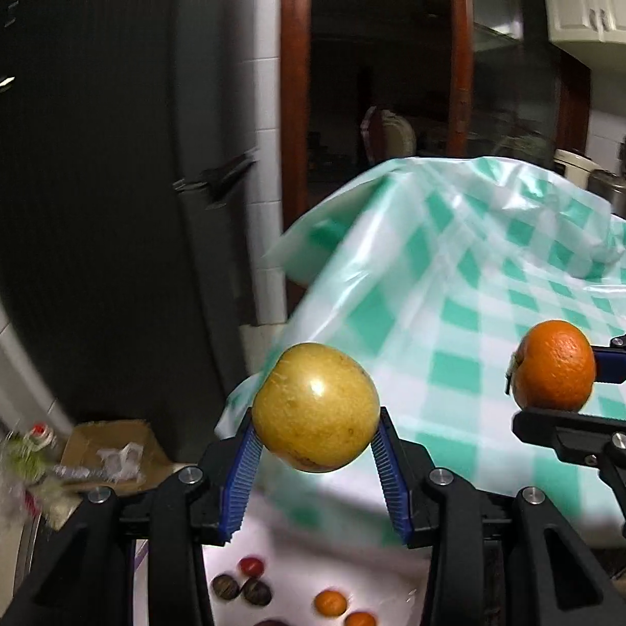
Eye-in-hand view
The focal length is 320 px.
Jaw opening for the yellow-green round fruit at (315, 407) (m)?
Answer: Around 0.040 meters.
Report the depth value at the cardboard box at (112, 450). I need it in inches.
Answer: Around 27.6 inches.
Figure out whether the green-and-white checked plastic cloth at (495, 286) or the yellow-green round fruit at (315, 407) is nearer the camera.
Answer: The yellow-green round fruit.
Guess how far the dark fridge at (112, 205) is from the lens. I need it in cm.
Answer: Around 40.4 centimeters.
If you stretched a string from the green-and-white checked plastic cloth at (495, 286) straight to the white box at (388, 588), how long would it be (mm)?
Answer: Around 482 millimeters.
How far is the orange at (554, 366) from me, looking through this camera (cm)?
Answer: Around 9.7 centimeters.
